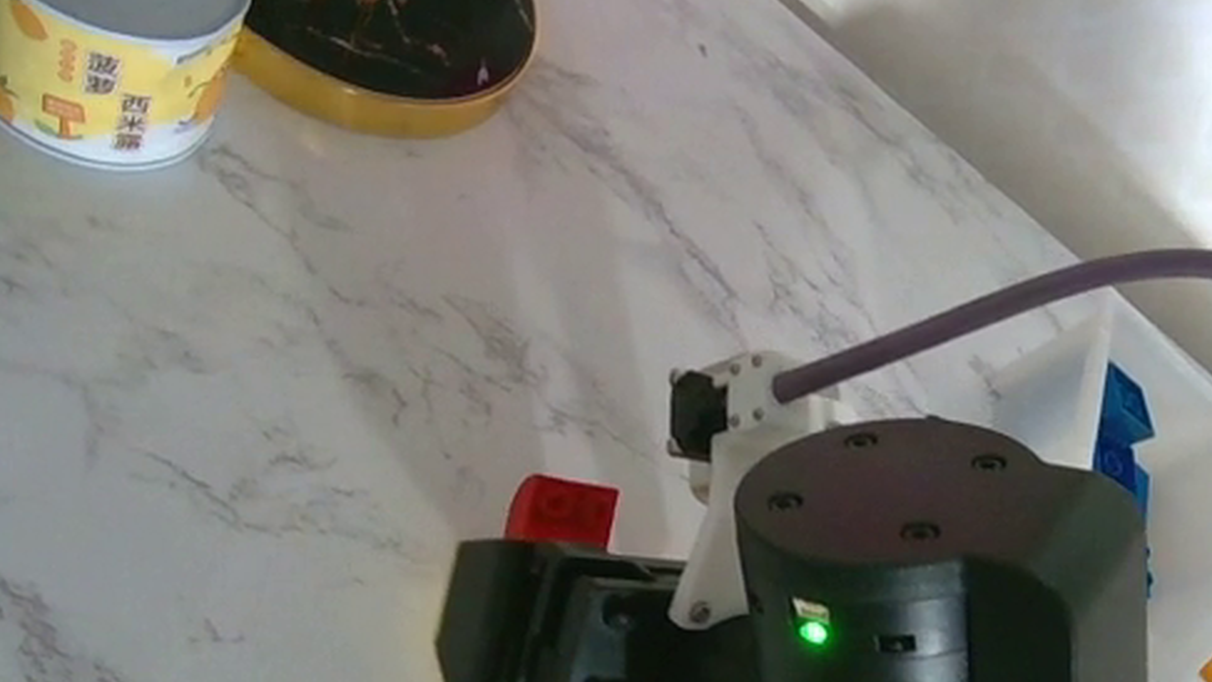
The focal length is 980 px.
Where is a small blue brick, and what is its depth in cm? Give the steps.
Location: (1123, 409)
Endpoints: (1127, 377), (1127, 444)
Span in the image = 444 - 377 = 67 px
True span ~ 3.8 cm
Depth = focal length * true span / span in the image = 980 * 3.8 / 67 = 55.6 cm
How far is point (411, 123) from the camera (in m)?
0.388
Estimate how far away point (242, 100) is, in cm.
35.8
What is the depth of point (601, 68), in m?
0.478
